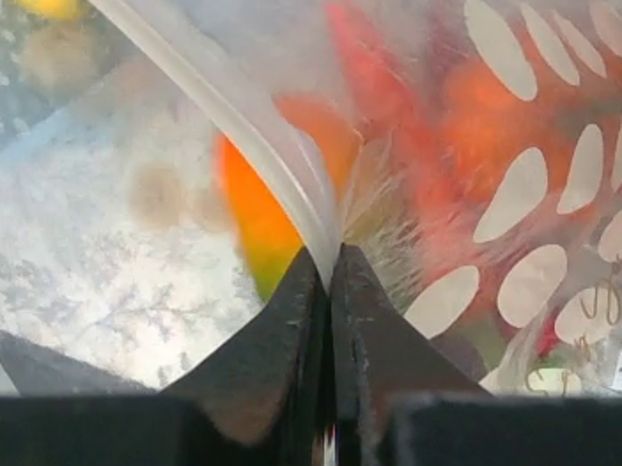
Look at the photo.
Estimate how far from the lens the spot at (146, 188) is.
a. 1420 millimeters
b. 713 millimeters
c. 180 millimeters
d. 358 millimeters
c
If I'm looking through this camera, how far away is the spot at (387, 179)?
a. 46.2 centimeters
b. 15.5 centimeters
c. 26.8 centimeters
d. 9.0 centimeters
b
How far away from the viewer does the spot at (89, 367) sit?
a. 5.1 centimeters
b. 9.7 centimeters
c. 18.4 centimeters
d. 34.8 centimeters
c
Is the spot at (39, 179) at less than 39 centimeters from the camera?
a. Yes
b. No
a
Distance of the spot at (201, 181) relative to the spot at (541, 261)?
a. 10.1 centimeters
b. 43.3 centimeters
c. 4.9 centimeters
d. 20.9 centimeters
a
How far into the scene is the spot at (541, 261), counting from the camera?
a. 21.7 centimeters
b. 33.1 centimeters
a
